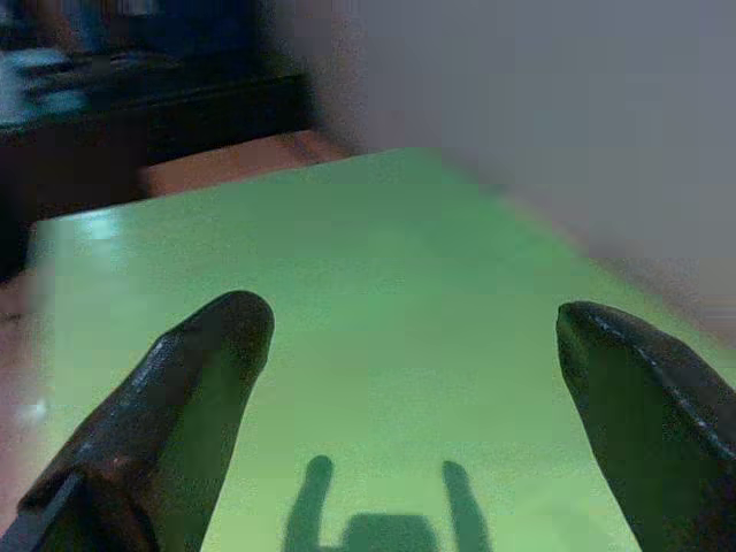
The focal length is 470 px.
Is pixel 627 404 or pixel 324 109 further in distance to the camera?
pixel 324 109

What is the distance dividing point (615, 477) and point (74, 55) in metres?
1.111

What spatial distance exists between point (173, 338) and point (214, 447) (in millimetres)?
19

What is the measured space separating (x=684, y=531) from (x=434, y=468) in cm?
22.4

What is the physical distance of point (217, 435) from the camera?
0.077 metres

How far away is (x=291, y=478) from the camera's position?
267mm

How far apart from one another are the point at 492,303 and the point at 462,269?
47 millimetres

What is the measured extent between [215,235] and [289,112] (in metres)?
0.474

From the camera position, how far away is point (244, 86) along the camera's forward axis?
0.808 metres

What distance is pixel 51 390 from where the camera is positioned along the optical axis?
31.2cm

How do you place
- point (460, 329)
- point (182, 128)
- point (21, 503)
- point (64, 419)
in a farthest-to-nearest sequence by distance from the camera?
point (182, 128) → point (460, 329) → point (64, 419) → point (21, 503)

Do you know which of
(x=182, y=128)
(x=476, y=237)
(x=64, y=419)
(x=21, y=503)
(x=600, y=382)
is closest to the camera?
(x=21, y=503)

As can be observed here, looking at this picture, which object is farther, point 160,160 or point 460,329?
point 160,160

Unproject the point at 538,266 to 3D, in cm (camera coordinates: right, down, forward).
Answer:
(15.2, -1.0, 42.2)

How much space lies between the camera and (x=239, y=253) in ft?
1.440

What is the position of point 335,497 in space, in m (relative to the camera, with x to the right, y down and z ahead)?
(-0.020, 0.123, 0.259)

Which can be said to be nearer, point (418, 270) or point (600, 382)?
point (600, 382)

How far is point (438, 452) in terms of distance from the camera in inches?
11.06

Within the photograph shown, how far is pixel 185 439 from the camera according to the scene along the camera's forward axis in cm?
6.5

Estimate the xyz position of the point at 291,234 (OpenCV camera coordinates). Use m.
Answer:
(-0.079, -0.043, 0.463)

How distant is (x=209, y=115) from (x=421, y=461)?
719 mm

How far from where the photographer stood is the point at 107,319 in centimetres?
36.7

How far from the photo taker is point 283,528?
0.246 meters
